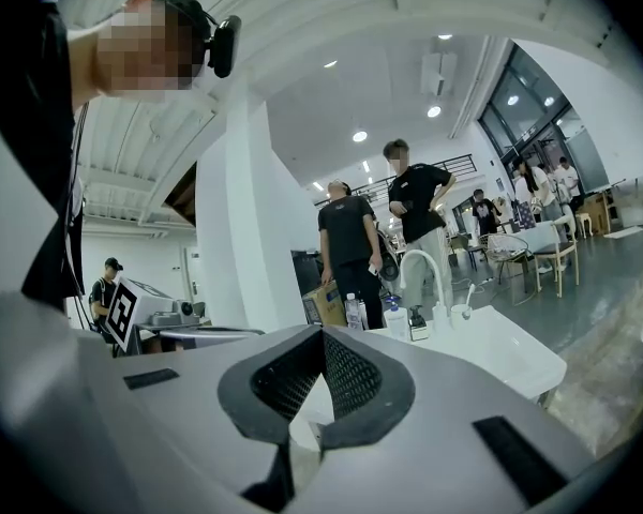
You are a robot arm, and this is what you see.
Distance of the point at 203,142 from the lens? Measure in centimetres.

123

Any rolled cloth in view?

No.

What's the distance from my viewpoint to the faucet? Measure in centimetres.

53

